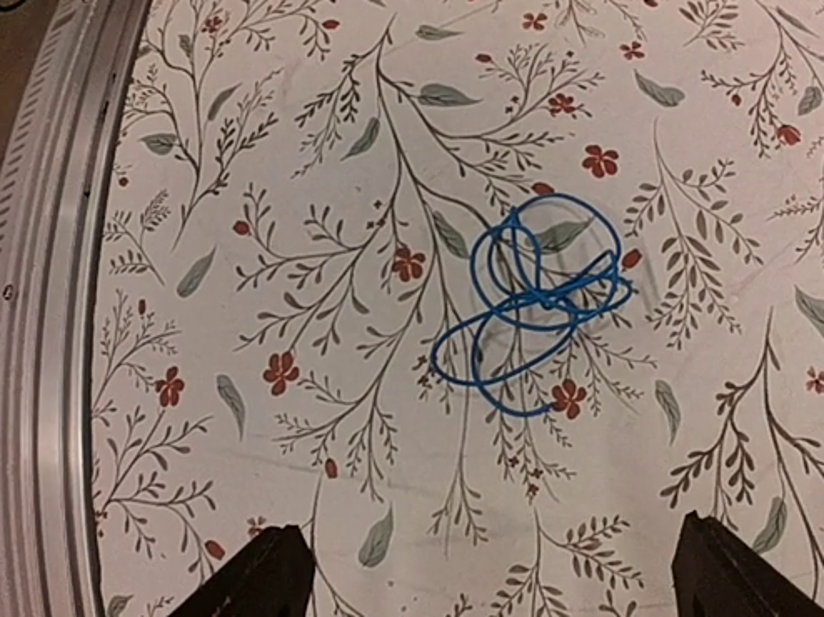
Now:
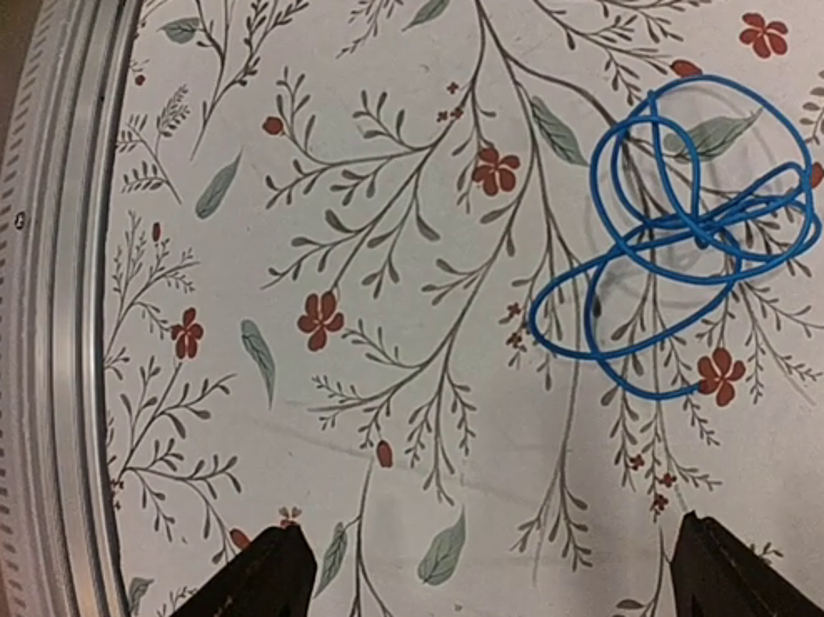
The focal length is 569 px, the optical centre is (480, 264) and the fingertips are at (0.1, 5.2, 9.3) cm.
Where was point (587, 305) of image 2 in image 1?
[473, 355]
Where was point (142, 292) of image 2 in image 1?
[129, 355]
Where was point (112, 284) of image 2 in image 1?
[100, 348]
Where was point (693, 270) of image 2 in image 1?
[546, 324]
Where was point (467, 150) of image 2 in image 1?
[388, 250]
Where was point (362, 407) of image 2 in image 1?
[313, 435]
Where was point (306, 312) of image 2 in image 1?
[269, 367]
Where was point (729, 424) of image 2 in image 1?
[578, 431]
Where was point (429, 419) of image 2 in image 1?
[363, 440]
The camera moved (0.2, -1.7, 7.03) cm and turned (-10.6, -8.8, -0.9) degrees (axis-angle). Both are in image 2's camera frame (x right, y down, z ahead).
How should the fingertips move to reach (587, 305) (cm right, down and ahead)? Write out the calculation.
Match in image 1: (473, 355)
Lens distortion: small
Without the rotation = (473, 355) rotated by (10.6, 8.8, 0.9) degrees = (560, 250)
Disparity in y = 250 − 305 = -55 px
Pixels from centre = 250 − 264 = -14 px
Depth = (focal length × move down − pixels from centre × move ahead) / disparity = (569 × (-1.7) − (-14) × 7.03) / (-55) = (-967.3 − (-98.42)) / (-55) = -868.88 / (-55) = 15.8 cm
Right of the camera = (x − centre x) × depth / focal length = (587 − 480) × 15.8 / 569 = 3.0 cm
Down from the camera = (y − centre y) × depth / focal length = (305 − 264) × 15.8 / 569 = 1.1 cm
From the fingertips = (right, down, depth) − fingertips = (3.0, 1.1, 15.8) − (0.1, 5.2, 9.3) = (2.9, -4.1, 6.5) cm
Is that point where the fingertips would close? no
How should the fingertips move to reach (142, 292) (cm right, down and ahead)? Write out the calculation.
Match in image 1: (129, 355)
Lens distortion: too large to triangulate
Depth by eye ≈ 20.8 cm
Right of the camera ≈ -14.1 cm
Down from the camera ≈ 1.2 cm
From the fingertips = (right, down, depth) − fingertips = (-14.1, 1.2, 20.8) − (0.1, 5.2, 9.3) = (-14.2, -4.0, 11.5) cm
Is that point where the fingertips would close? no
